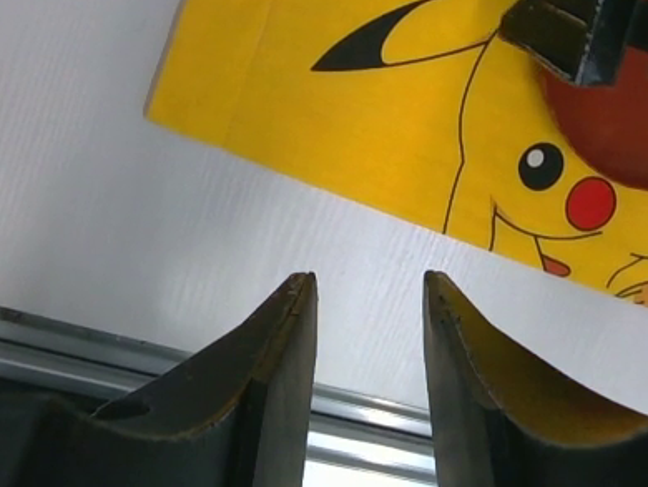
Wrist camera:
Find the depth of point 416,72.
A) 0.252 meters B) 0.355 meters C) 0.179 meters
B) 0.355 meters
Find the depth of point 524,90.
A) 0.369 meters B) 0.733 meters
A) 0.369 meters
Find the depth of point 168,444.
A) 0.068 meters B) 0.045 meters
B) 0.045 meters
Find the depth of point 459,117.
A) 0.746 meters B) 0.366 meters
B) 0.366 meters
Find the depth of point 595,85.
A) 0.262 meters B) 0.133 meters C) 0.067 meters D) 0.034 meters
A) 0.262 meters
Find the depth of point 476,80.
A) 0.362 meters B) 0.232 meters
A) 0.362 meters
